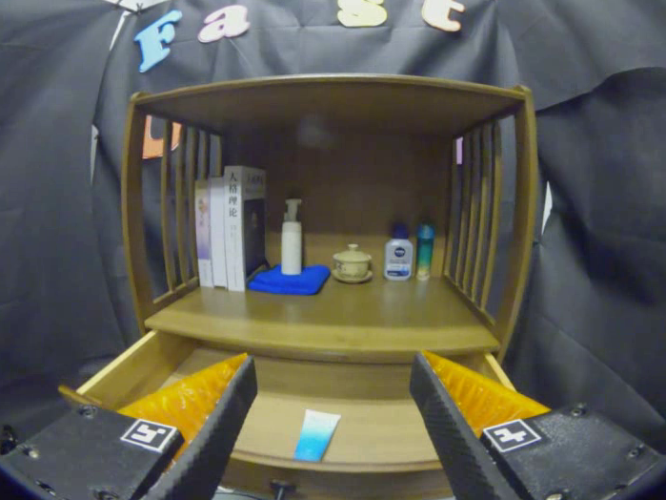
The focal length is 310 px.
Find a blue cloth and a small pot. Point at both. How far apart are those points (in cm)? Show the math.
Blue cloth: at (294, 284), depth ≈ 58.9 cm
Small pot: at (353, 259), depth ≈ 64.3 cm
Offset across the image ≈ 12.9 cm
Depth offset = 64.3 - 58.9 = 5.4 cm
Distance = √(offset across the image² + depth offset²) = √(12.9² + 5.4²) = 14.0 cm
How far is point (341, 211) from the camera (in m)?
0.697
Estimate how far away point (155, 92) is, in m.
0.950
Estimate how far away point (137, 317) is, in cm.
39.0
